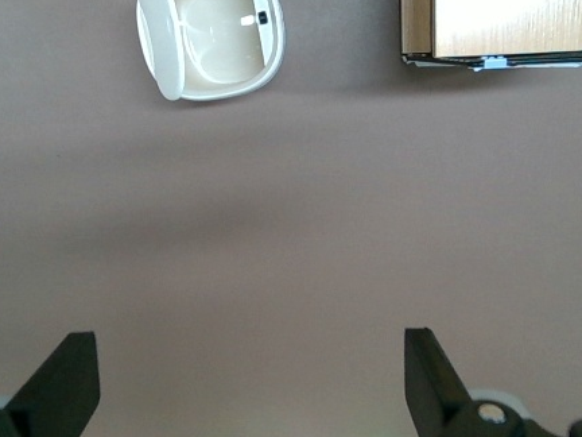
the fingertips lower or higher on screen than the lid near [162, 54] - Lower.
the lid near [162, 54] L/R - Left.
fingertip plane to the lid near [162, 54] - 0.313 m.
